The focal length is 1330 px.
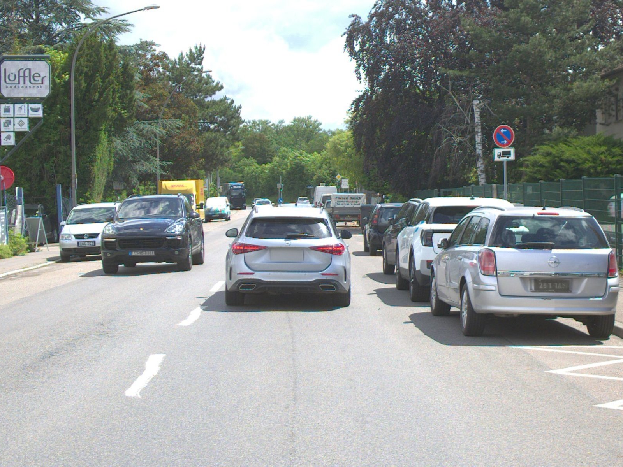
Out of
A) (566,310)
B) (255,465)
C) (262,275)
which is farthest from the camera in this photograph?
(262,275)

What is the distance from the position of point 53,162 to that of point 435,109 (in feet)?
60.7

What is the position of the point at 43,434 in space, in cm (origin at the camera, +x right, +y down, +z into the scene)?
(-178, 132, 886)

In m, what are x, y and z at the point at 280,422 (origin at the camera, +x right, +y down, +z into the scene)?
(-0.21, 1.30, 9.22)

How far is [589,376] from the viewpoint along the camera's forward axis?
1195 cm

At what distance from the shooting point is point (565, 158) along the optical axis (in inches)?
2194

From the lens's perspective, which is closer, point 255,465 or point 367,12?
point 255,465

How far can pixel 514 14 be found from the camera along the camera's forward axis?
6190 centimetres

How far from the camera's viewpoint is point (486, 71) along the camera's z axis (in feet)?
203

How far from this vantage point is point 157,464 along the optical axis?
784cm

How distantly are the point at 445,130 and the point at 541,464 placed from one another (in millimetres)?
62036

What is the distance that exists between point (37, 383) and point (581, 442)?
478 centimetres

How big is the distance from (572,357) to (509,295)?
122 cm

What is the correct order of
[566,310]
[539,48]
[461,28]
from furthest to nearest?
[461,28]
[539,48]
[566,310]

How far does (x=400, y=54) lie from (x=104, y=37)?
53.3 feet

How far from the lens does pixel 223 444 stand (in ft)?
27.8

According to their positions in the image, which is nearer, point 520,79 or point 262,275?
point 262,275

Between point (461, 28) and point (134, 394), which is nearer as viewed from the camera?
point (134, 394)

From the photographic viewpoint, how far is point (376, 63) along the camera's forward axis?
68.2m

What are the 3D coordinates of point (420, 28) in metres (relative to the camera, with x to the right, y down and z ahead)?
(5.51, -10.27, 67.43)

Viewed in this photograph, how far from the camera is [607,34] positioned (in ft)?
199

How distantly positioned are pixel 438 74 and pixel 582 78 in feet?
22.6

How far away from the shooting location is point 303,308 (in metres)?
18.7
